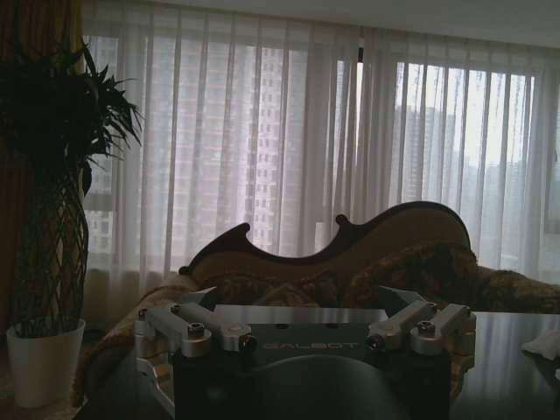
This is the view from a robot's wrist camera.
Need depth of pixel (89, 336) from the camera.
It's roughly 2.36 m from the lens.
Guess how far pixel (365, 17) is from the lens.
2.22 m or so.
So how far away from us is pixel (396, 259) in this picture?
Approximately 1.77 m.
Check whether the distance from the camera to pixel (95, 116) is below 0.8 m.
no
what is distance of pixel (82, 220) to the camera
Approximately 1.71 m.
Tell me the distance from the camera to pixel (213, 16).
Maybe 2.40 m.
Q: distance between pixel (365, 17) and pixel (95, 116)?
1.75 m or so.
